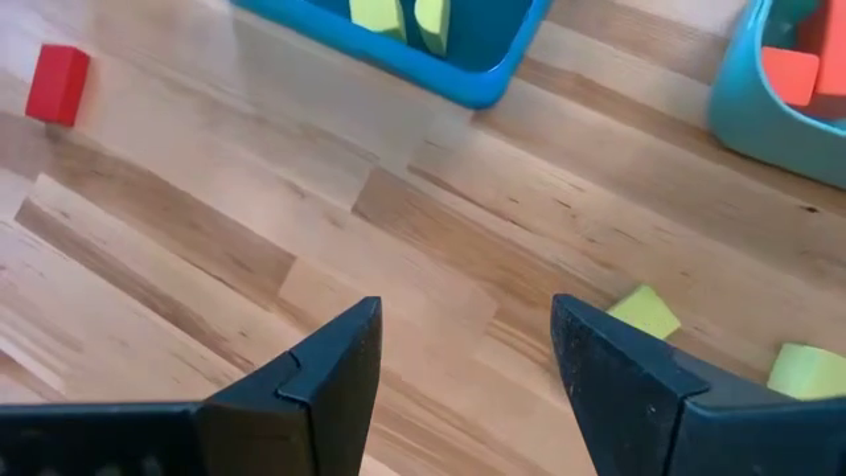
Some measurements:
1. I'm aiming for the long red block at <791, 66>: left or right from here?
The answer is right.
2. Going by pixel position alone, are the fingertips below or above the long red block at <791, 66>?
In the picture, the fingertips are below the long red block at <791, 66>.
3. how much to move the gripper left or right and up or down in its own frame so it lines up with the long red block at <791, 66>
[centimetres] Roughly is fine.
Move 18cm right and 6cm up.
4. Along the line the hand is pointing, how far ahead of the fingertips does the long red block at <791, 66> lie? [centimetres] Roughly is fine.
15cm.
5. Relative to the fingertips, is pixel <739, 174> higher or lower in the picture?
Pixel <739, 174> is higher in the picture.
